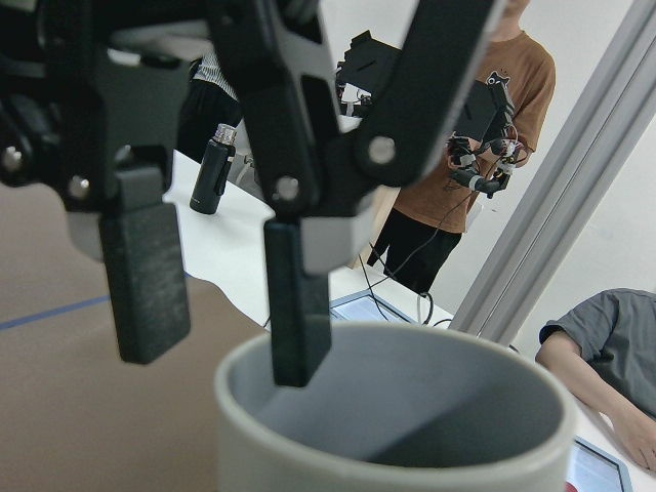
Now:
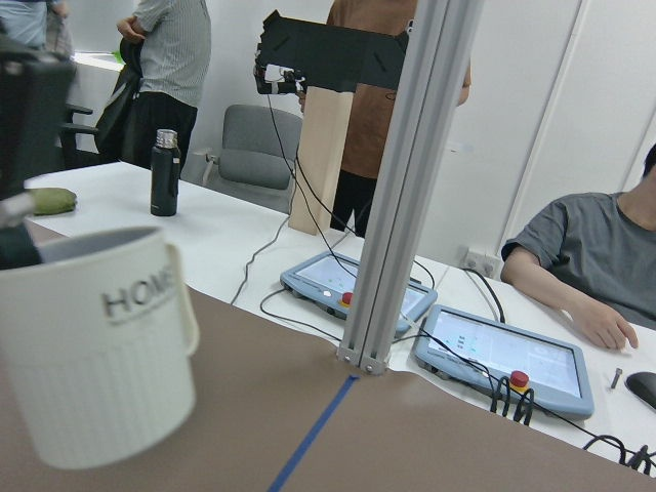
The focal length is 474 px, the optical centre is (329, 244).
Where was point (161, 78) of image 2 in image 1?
[216, 69]
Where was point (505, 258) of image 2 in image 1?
[543, 340]
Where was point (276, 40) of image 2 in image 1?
[361, 61]
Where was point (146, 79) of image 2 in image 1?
[203, 67]
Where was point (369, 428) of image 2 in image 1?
out of view
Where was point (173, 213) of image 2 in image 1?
[213, 212]
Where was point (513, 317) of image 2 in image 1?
hidden
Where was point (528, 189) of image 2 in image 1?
[562, 266]
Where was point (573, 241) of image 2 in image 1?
[620, 339]
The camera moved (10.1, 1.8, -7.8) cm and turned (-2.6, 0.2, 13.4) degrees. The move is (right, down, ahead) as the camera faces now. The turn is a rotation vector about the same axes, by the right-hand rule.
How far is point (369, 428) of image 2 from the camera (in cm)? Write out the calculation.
Match in image 1: out of view, so can't triangulate
Depth ≈ 54.5 cm
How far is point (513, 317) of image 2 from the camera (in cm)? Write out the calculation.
Match in image 1: hidden, so can't triangulate
Depth ≈ 107.3 cm
